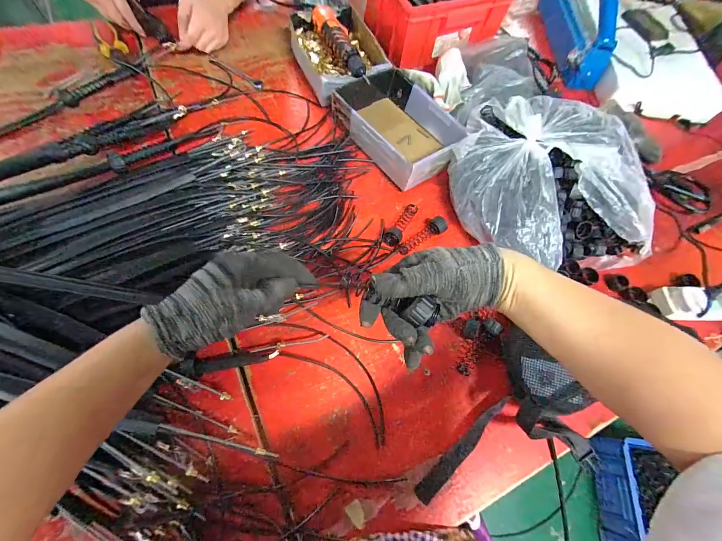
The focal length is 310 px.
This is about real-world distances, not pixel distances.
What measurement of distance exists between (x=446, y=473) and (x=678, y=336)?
0.325 meters

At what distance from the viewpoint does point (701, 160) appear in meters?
0.739

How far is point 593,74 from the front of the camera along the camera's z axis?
0.771 metres

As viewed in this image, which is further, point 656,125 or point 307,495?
point 656,125

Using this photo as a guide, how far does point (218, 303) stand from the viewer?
0.777ft

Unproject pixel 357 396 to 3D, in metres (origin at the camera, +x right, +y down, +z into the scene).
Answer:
(-0.006, 0.185, 0.454)

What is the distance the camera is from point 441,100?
680mm

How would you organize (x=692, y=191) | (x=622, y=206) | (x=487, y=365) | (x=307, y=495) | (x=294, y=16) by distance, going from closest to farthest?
(x=307, y=495), (x=487, y=365), (x=622, y=206), (x=692, y=191), (x=294, y=16)

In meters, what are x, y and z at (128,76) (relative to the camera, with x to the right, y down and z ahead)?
(-0.505, -0.423, 0.673)

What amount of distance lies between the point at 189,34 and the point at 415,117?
53.8 centimetres

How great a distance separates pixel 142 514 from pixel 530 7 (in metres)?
1.496

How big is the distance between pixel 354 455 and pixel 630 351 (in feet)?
1.137

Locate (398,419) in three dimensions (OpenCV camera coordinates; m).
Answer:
(0.054, 0.215, 0.446)

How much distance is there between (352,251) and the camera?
0.548 meters

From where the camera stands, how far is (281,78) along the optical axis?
2.396 ft

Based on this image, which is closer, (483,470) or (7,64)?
(483,470)

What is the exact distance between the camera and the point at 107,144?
1.728ft

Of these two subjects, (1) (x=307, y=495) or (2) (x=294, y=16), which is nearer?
(1) (x=307, y=495)

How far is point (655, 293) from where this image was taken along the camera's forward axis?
54.7 centimetres

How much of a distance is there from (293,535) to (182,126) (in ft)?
2.323

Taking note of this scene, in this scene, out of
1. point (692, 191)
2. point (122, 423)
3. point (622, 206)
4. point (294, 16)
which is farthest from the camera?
point (294, 16)

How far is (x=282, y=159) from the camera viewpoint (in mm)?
590

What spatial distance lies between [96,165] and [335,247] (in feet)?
1.366
